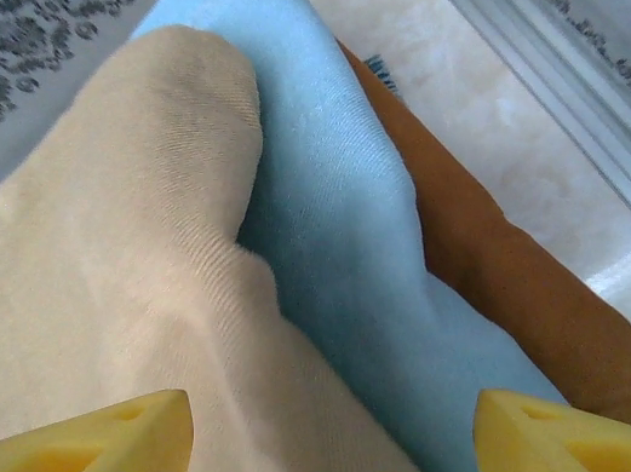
Looking at this frame, how far are the fingertips from the light-blue cloth at (342, 242)?
(1) 0.07 m (2) 0.05 m
=> (1) 0.07 m
